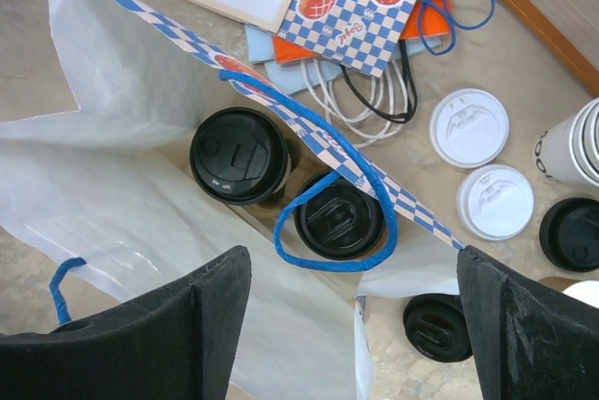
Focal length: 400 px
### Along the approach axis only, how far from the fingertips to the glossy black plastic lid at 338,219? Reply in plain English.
The glossy black plastic lid at 338,219 is 5.6 inches ahead.

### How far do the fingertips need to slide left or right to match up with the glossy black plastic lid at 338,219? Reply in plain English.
Something like 0.7 inches left.

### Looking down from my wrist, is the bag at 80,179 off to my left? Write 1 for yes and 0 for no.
1

